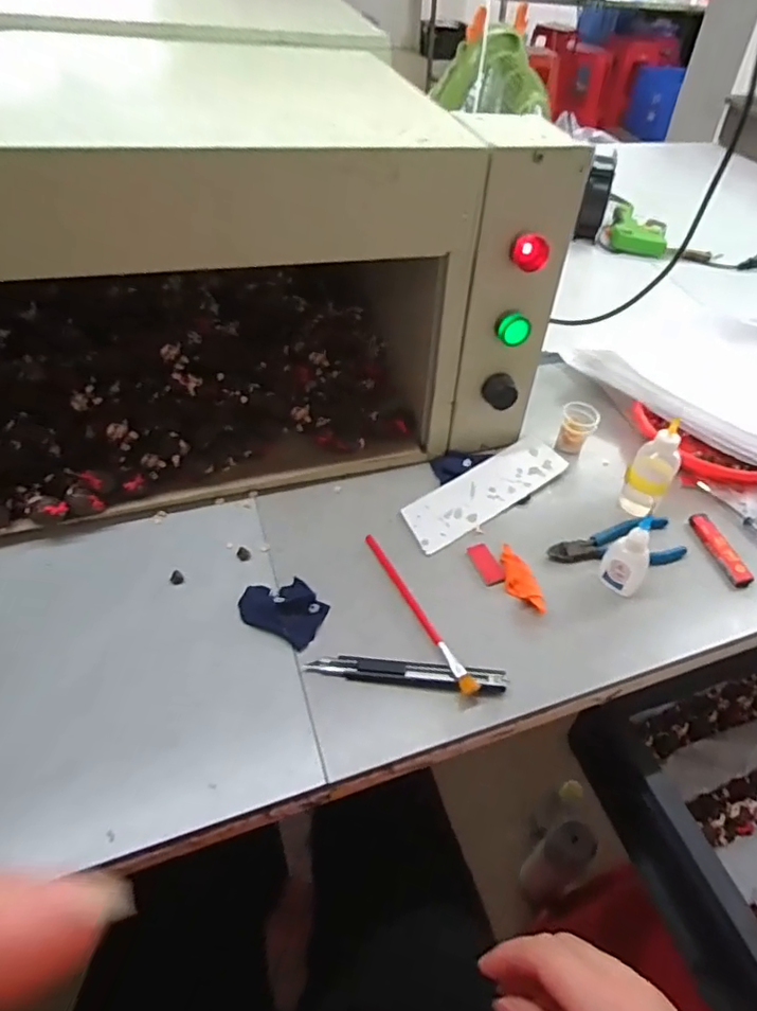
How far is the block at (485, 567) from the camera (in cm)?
50.6
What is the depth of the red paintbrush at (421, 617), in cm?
46.7
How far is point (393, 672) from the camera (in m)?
0.427
